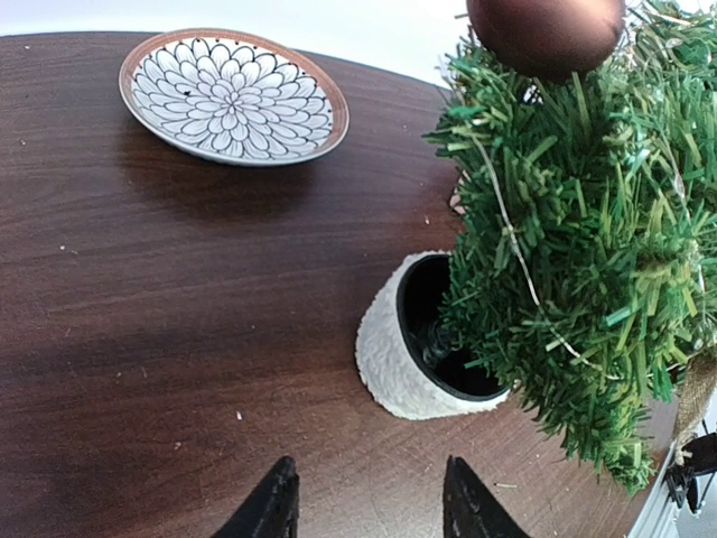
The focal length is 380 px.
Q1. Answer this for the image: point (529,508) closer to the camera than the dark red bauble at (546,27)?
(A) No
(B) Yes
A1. (A)

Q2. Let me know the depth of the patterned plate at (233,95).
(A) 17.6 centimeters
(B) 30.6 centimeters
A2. (B)

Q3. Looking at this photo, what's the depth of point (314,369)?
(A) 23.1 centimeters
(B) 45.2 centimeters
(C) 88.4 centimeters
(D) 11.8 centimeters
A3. (A)

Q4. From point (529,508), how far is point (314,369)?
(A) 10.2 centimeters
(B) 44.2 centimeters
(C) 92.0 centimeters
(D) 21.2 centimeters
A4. (D)

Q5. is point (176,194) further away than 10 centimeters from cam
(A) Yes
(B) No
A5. (A)

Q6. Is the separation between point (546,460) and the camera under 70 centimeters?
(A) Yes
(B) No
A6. (A)

